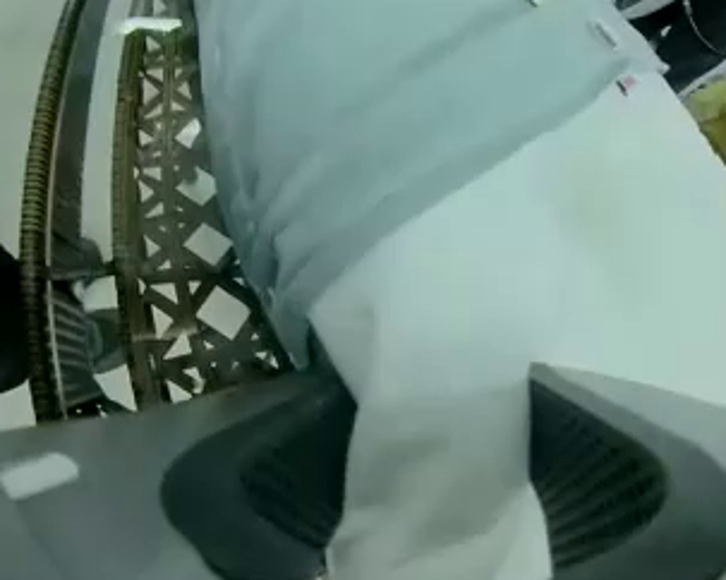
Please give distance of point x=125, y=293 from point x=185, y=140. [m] 0.105 m
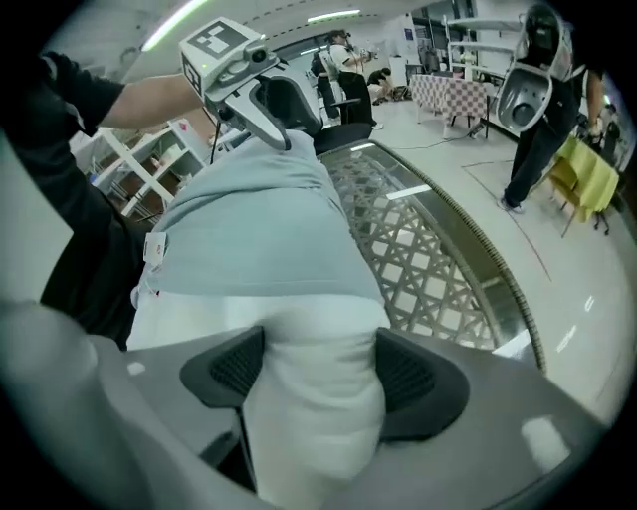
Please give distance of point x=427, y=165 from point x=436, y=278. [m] 1.619 m
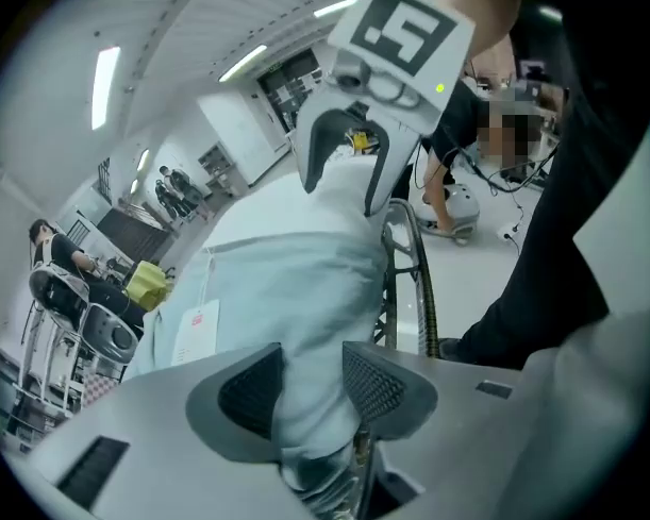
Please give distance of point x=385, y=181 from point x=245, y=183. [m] 4.120 m
